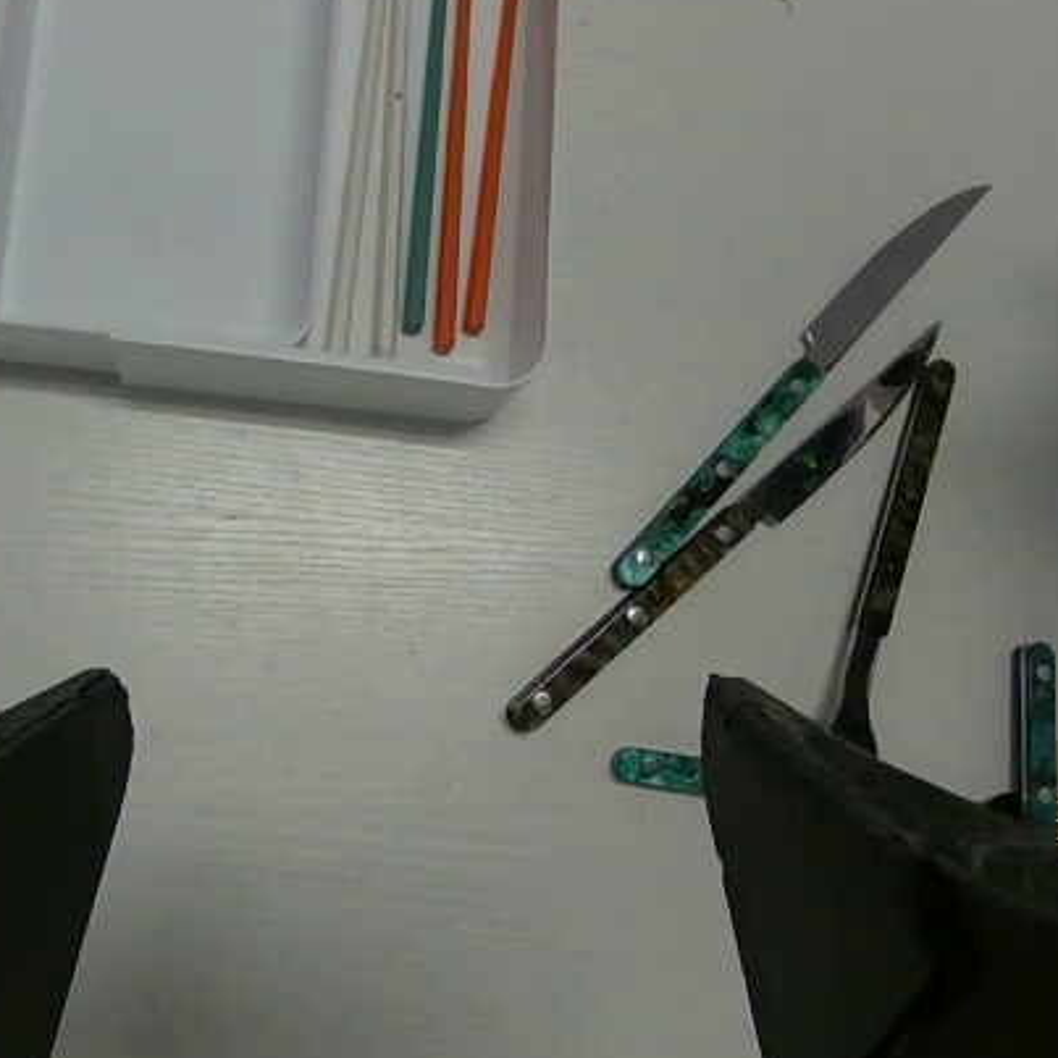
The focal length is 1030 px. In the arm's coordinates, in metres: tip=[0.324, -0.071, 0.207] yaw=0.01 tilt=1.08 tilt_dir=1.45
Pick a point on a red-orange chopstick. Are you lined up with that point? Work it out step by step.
Red-orange chopstick: pixel (476, 321)
Where the gripper would land, going straight down: (294, 734)
Gap right in the picture ≈ 0.058 m
Gap up in the picture ≈ 0.144 m
Picture right, in the arm's axes = (cos(yaw), sin(yaw)) = (cos(0.01), sin(0.01)) = (1.000, 0.010)
Picture up, in the arm's axes = (-sin(yaw), cos(yaw)) = (-0.010, 1.000)
Move = gap right · picture right + gap up · picture up = 0.058 · (1.000, 0.010) + 0.144 · (-0.010, 1.000) = (0.057, 0.145) m
Target = tip + move = (0.324, -0.071) + (0.057, 0.145) = (0.381, 0.074) m
Length of the move = √(0.057² + 0.145²) = 0.156 m
Lined up (within 0.02 m)? 0.156 ≥ 0.02, so no
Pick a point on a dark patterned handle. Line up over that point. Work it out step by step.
Dark patterned handle: pixel (896, 531)
Where the gripper would land, going straight down: (294, 734)
Gap right in the picture ≈ 0.220 m
Gap up in the picture ≈ 0.077 m
Picture right, in the arm's axes = (cos(yaw), sin(yaw)) = (cos(0.01), sin(0.01)) = (1.000, 0.010)
Picture up, in the arm's axes = (-sin(yaw), cos(yaw)) = (-0.010, 1.000)
Move = gap right · picture right + gap up · picture up = 0.220 · (1.000, 0.010) + 0.077 · (-0.010, 1.000) = (0.219, 0.079) m
Target = tip + move = (0.324, -0.071) + (0.219, 0.079) = (0.543, 0.008) m
Length of the move = √(0.219² + 0.079²) = 0.233 m
Already lined up (within 0.02 m)? 0.233 ≥ 0.02, so no
